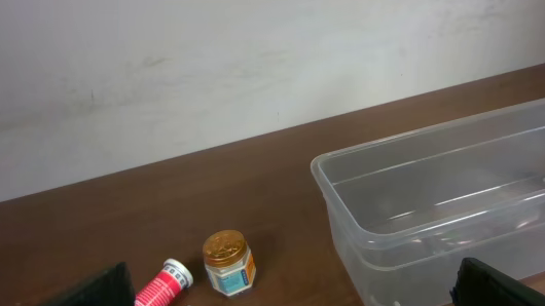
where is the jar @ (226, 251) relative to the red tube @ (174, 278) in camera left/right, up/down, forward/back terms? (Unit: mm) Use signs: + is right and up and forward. +52, +30, -13
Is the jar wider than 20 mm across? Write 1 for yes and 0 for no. 1
